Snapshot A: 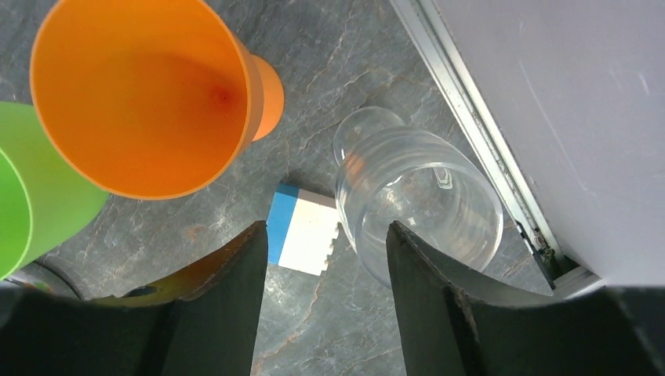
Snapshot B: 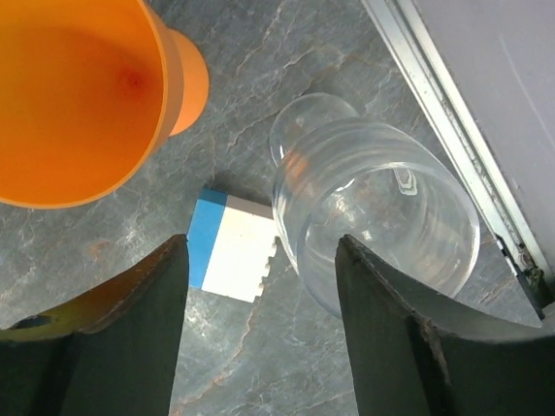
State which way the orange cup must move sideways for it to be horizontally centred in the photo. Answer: right
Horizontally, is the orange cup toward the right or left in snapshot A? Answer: left
